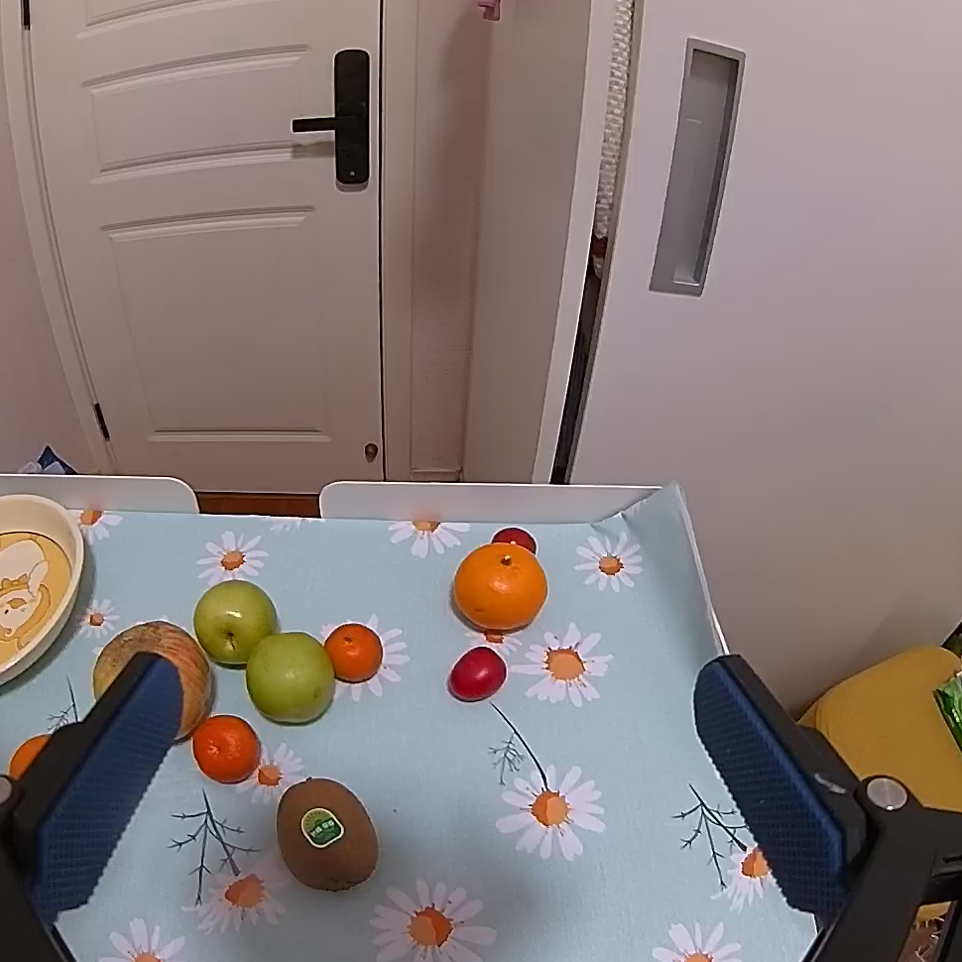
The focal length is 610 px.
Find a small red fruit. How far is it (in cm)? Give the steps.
Pixel: (479, 673)
Edge pixels: (456, 696), (498, 654)
Apparent size = √((498 - 456)² + (696 - 654)²) = 59 px
True size ≈ 3.6 cm
Depth = focal length × true size / apparent size = 610 × 3.6 / 59 = 37.2 cm
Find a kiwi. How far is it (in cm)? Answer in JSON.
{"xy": [324, 826], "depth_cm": 26.1}
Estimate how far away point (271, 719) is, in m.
0.345
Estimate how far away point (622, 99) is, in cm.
34.3
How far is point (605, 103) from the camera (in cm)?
33.9
